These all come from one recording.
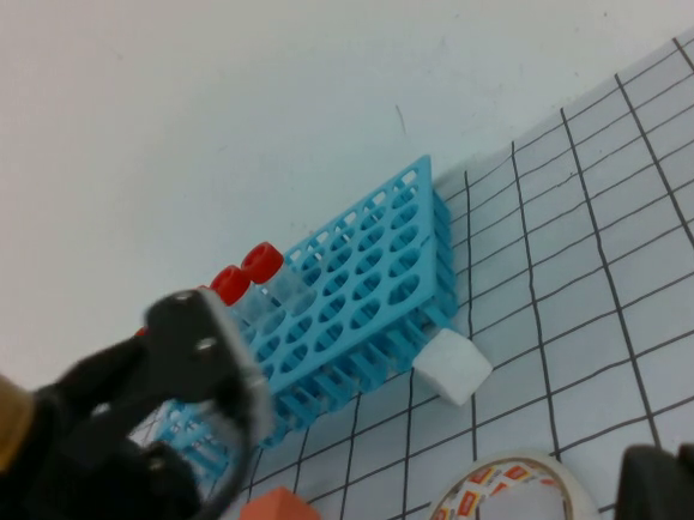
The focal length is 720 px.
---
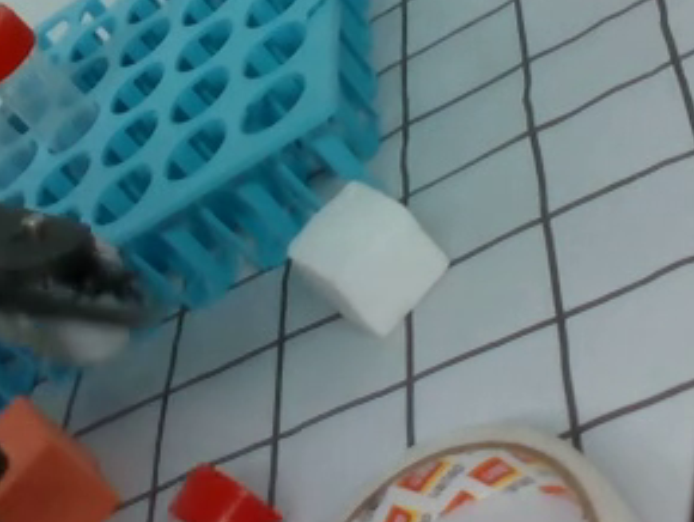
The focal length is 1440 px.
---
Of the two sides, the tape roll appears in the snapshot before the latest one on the right.
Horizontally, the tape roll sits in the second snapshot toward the right.
